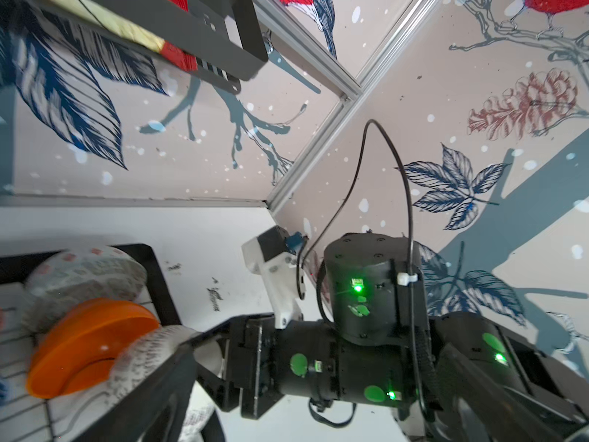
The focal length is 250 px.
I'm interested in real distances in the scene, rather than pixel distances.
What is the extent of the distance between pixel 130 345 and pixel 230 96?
1.415 ft

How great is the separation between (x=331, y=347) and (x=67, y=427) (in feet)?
1.025

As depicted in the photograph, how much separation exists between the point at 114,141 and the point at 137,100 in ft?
0.275

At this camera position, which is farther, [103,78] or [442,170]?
[442,170]

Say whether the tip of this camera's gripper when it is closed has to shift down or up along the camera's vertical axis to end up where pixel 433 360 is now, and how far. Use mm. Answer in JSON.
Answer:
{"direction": "down", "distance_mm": 46}

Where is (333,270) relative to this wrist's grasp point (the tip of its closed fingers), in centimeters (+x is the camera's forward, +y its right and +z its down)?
(7.9, 2.1, -1.7)

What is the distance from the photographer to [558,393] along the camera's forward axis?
0.147 m

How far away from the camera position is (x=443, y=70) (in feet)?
1.728

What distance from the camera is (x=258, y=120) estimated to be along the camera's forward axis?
0.591 meters

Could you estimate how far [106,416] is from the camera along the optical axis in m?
0.069

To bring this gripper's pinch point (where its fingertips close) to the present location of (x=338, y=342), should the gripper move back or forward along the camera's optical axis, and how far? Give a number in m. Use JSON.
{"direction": "forward", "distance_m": 0.104}

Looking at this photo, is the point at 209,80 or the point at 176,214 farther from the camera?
the point at 176,214

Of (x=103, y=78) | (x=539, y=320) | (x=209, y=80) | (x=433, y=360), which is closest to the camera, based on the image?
(x=433, y=360)

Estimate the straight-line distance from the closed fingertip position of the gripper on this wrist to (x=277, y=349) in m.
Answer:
0.133

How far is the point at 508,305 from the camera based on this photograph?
477mm

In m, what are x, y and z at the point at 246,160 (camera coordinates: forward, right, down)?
(0.667, -0.125, -0.150)

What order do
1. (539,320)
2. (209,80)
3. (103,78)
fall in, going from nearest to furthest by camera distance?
1. (209,80)
2. (103,78)
3. (539,320)

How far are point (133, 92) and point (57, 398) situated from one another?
0.394 metres

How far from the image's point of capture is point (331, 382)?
193 millimetres

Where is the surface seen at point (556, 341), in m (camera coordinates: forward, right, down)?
(0.434, 0.495, 0.212)

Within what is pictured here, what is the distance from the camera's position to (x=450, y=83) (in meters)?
0.519

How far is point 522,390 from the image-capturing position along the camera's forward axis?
139 mm

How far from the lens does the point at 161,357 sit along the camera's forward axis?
247 mm

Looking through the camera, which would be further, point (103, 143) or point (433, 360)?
point (103, 143)

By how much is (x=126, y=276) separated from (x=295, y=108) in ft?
1.573

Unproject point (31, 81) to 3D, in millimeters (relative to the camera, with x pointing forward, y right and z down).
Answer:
(349, -342, -171)

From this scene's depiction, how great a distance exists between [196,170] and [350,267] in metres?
0.532
